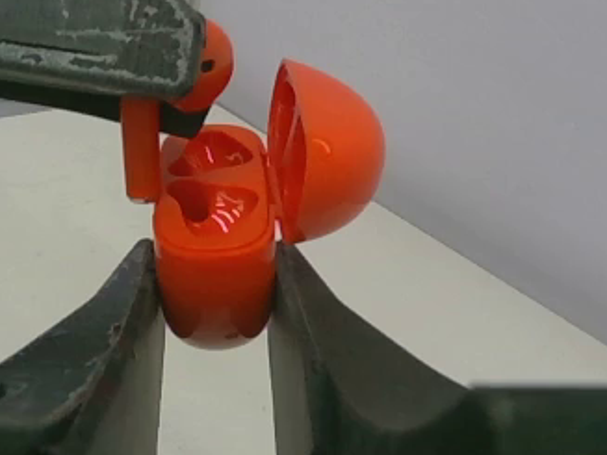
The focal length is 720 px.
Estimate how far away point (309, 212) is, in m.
0.112
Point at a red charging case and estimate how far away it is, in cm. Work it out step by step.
Position in the image: (229, 186)
Edges: (162, 298), (340, 84)
Apparent span = sqrt((340 - 162)**2 + (298 - 84)**2) = 278 px
Real span ~ 4.8 cm
Distance = focal length * real span / apparent span = 720 * 4.8 / 278 = 12.4 cm
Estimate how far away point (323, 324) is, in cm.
9.9
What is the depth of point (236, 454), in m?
0.433
